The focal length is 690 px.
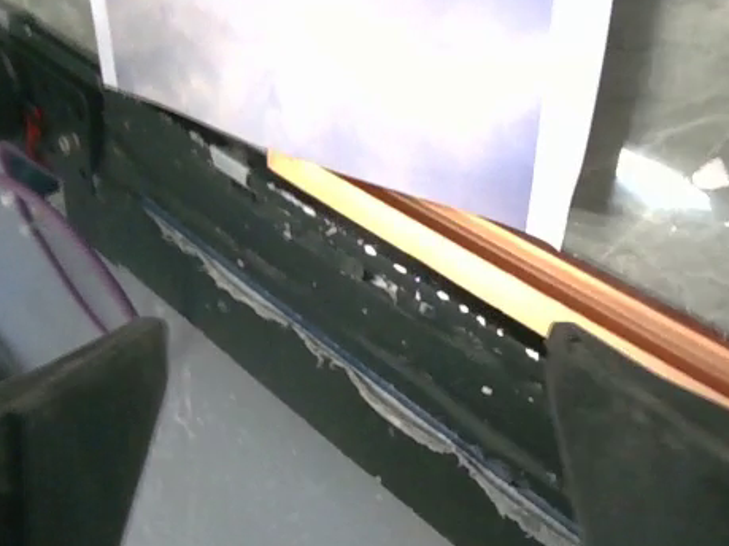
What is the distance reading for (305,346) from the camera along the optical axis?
33.8 centimetres

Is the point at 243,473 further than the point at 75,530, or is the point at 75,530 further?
the point at 243,473

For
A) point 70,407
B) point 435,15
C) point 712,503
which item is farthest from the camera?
point 435,15

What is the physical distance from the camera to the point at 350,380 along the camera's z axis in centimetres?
32.3

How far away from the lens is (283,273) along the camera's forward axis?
33.8cm

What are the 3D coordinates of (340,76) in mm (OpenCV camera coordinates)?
(-9, -71, 246)

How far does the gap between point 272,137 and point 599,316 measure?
148 millimetres

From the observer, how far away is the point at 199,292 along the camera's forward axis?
391 millimetres

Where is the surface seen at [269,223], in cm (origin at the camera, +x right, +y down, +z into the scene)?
(-4.6, -2.4, 33.2)

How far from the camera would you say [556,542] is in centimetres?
26.7

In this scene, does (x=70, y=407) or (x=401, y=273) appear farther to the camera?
(x=401, y=273)

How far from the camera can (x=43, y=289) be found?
572mm

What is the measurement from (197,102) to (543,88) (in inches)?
7.49

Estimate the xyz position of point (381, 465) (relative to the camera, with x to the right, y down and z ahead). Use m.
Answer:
(0.008, 0.091, 0.329)

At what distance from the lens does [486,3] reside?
198 millimetres

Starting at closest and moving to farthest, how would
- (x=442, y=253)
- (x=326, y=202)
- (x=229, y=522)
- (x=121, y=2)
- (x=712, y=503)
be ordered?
(x=712, y=503)
(x=442, y=253)
(x=326, y=202)
(x=121, y=2)
(x=229, y=522)

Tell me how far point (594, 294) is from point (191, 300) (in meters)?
0.25

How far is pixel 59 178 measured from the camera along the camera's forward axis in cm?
46.2

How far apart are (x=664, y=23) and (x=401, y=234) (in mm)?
115

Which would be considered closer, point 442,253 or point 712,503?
point 712,503

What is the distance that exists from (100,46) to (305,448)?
0.25 meters

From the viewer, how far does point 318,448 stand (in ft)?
1.20

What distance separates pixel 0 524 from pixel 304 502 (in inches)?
12.98
